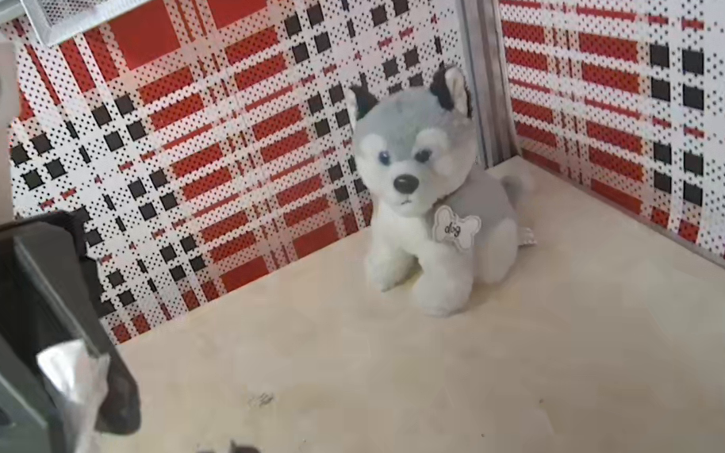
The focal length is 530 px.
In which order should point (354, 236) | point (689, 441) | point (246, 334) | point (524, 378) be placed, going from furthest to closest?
point (354, 236), point (246, 334), point (524, 378), point (689, 441)

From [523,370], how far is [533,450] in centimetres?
7.6

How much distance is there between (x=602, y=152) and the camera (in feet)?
2.331

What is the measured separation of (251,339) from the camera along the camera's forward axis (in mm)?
643

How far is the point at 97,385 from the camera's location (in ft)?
0.452

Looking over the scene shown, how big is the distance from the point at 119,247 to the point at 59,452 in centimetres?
59.7

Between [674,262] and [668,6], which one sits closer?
[668,6]

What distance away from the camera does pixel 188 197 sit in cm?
68.8

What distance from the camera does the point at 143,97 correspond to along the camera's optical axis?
0.606m

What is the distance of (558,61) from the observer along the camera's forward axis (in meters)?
0.693

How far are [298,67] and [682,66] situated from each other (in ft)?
1.251

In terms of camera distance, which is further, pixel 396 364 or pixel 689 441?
pixel 396 364

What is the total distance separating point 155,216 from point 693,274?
58.1 cm

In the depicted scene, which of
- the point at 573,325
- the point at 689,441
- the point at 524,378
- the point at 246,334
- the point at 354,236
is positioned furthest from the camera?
the point at 354,236

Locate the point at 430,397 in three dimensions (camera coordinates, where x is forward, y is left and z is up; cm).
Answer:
(54.1, -5.4, -14.7)

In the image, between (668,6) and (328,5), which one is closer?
(668,6)

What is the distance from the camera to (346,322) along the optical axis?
63.5cm

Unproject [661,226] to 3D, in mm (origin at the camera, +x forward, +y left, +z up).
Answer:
(689, -308, 4)

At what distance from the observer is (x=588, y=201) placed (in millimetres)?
708

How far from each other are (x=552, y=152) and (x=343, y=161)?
0.268m

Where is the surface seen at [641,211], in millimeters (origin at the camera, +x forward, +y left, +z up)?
(706, -297, 19)

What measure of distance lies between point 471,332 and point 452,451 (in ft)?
0.421

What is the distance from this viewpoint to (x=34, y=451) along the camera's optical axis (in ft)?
0.438
